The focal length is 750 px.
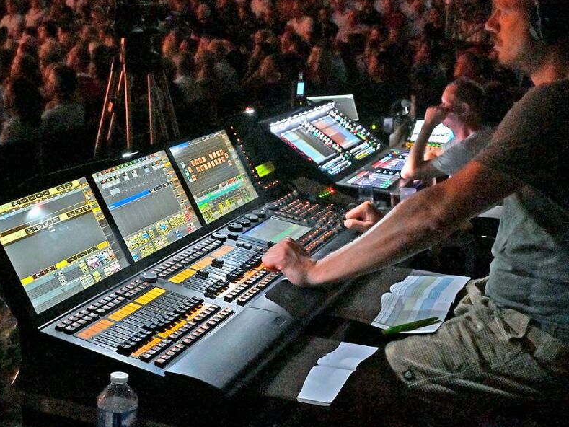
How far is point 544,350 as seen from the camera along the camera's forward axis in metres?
1.56

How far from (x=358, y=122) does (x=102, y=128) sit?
1316mm

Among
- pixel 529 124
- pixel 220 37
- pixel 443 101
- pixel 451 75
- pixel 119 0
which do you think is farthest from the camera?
pixel 220 37

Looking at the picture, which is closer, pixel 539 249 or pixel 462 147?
pixel 539 249

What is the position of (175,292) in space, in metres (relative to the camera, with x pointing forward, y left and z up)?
(1.93, 0.28, -0.20)

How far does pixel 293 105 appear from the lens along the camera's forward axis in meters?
3.40

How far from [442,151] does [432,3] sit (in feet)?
18.6

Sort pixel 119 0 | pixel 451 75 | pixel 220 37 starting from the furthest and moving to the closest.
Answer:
pixel 220 37 > pixel 451 75 > pixel 119 0

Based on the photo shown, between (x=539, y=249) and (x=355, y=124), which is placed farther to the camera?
(x=355, y=124)

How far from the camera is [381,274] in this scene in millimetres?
2377

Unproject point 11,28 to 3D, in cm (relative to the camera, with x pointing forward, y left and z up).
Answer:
(880, 326, 220)

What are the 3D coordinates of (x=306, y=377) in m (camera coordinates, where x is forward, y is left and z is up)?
(1.70, -0.05, -0.37)

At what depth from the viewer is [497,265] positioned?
170 cm

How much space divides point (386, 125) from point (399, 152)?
0.42 meters

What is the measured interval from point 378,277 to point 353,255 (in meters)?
0.77

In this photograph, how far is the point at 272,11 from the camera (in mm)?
8546

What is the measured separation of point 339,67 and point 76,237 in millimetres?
4939

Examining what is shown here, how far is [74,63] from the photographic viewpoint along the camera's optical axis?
5549 mm

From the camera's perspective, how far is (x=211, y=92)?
17.8 feet

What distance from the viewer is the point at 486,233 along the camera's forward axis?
3359 mm

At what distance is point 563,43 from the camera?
1.56 meters

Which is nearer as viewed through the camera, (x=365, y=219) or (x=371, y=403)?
(x=371, y=403)

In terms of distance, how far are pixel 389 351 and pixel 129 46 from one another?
5.76ft
